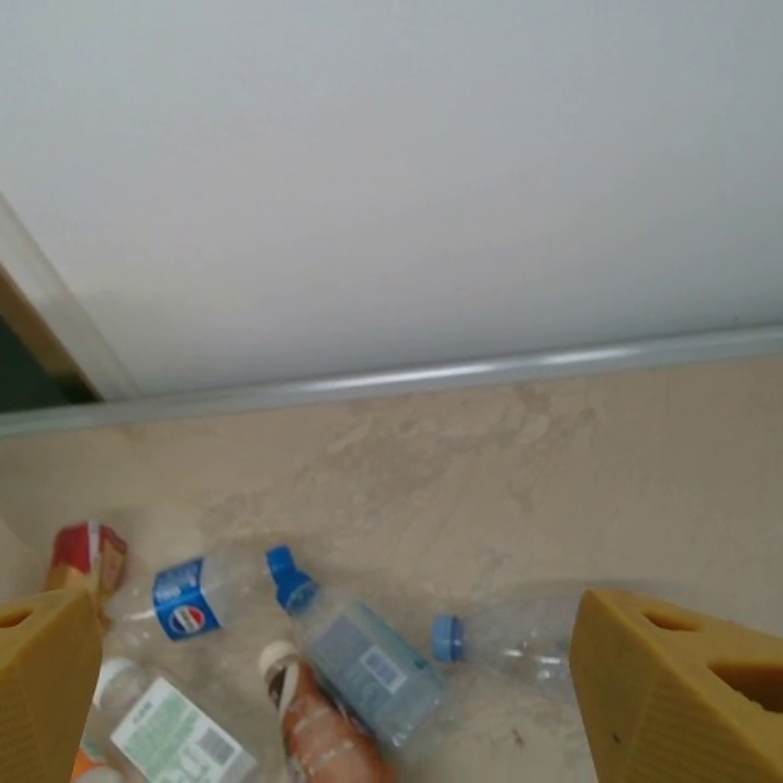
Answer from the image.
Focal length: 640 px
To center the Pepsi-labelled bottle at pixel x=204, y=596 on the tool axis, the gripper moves 10 centimetres to the left and 31 centimetres down.
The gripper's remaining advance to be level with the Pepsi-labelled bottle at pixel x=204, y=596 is 31 centimetres.
